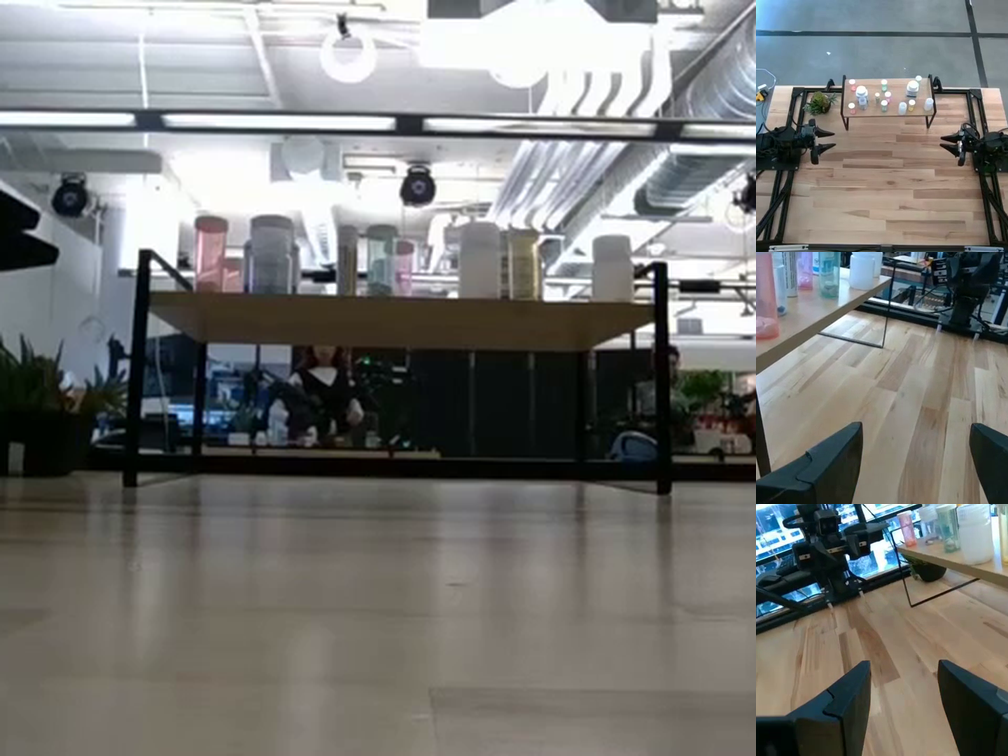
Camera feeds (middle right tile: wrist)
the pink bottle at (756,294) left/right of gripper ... left
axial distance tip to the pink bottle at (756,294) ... 7.9 centimetres
